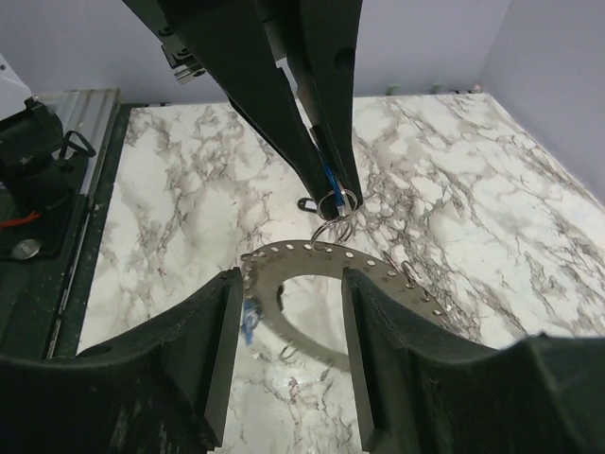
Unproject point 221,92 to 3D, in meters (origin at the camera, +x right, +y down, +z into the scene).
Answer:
(-0.165, -0.271, 0.727)

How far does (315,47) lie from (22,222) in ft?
1.650

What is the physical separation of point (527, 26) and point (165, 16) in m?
0.792

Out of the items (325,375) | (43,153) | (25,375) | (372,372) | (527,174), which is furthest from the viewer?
(527,174)

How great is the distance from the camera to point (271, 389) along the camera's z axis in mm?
354

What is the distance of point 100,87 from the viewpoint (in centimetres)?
67.9

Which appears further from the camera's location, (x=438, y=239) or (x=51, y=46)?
(x=51, y=46)

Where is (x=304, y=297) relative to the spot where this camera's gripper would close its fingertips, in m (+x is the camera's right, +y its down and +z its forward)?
(0.005, 0.057, 0.272)

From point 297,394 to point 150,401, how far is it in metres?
0.314

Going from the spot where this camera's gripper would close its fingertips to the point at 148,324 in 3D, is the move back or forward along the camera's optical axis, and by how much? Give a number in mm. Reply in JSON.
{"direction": "back", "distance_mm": 59}

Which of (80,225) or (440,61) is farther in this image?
(440,61)

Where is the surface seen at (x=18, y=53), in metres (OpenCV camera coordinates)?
(-0.481, -0.295, 0.614)

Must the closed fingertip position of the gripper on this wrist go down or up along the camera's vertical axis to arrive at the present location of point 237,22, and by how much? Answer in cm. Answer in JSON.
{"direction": "up", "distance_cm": 7.1}

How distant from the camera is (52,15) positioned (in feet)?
1.912

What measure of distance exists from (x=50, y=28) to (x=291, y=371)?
25.89 inches

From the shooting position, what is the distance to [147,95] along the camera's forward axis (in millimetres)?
707

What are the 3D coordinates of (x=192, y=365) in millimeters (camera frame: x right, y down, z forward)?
(-26, 32, 86)

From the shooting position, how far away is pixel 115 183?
528mm

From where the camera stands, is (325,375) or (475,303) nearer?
(325,375)

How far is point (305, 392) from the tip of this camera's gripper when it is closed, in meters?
0.245

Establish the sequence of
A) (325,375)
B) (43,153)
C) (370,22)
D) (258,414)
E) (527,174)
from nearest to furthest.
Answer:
(258,414), (325,375), (43,153), (527,174), (370,22)

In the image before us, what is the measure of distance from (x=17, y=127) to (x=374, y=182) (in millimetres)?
446

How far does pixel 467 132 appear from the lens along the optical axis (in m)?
0.663

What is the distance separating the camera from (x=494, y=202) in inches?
21.43

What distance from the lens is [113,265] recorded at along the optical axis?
436mm

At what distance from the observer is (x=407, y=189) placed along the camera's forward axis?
1.811 feet

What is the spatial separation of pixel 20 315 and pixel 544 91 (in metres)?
0.839
